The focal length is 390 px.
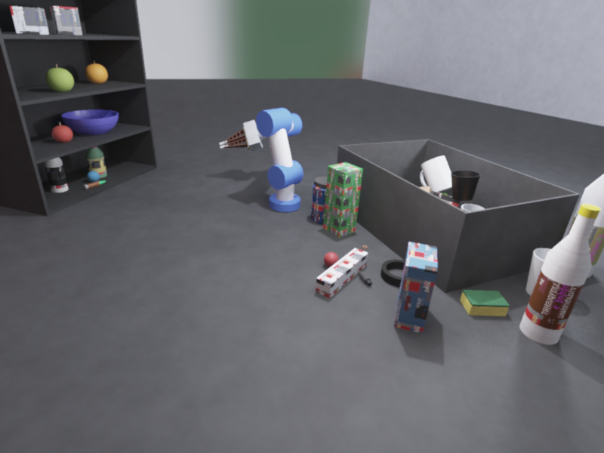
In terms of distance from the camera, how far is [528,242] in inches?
40.08

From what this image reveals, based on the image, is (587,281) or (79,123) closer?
(587,281)

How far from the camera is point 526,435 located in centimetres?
62.3

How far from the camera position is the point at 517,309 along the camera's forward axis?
92.0 centimetres

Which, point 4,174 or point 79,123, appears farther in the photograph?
point 79,123

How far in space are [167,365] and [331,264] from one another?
0.48 metres

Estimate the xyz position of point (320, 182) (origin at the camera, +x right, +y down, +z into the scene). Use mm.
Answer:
(59, -141, 1233)

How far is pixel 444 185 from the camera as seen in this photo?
1.27 meters

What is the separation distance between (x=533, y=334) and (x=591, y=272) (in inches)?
15.75

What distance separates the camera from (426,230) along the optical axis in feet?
3.26

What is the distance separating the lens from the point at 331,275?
93.8cm

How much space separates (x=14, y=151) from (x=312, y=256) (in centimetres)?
95.3

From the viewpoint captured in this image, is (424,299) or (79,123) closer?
(424,299)

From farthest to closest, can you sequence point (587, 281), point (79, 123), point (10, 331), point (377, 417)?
1. point (79, 123)
2. point (587, 281)
3. point (10, 331)
4. point (377, 417)

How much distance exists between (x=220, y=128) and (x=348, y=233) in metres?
1.55

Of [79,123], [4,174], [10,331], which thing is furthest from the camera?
[79,123]

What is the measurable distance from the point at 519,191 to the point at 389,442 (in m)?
0.90

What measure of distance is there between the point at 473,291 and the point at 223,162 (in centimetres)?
128.3

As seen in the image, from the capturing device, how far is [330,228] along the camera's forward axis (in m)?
1.22

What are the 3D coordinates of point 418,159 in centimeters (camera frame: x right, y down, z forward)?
(46.1, -26.4, 152.2)

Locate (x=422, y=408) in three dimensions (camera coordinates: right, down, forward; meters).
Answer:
(0.206, 0.311, 0.658)

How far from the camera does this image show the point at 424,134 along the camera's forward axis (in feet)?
8.49

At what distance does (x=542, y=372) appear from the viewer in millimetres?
745
